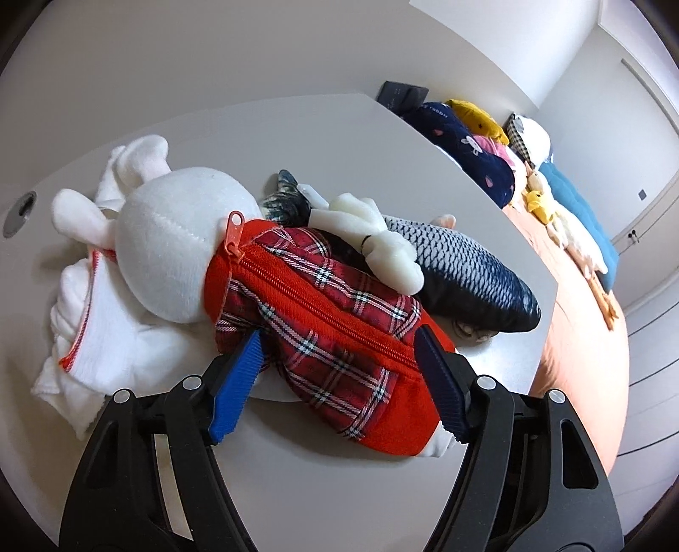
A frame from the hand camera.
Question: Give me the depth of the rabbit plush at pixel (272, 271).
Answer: 4.3 inches

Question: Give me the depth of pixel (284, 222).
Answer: 7.3 inches

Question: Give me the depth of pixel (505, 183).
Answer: 18.4 inches

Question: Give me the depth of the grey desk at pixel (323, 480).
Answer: 4.8 inches

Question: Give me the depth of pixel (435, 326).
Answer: 6.3 inches

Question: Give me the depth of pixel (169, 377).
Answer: 4.1 inches

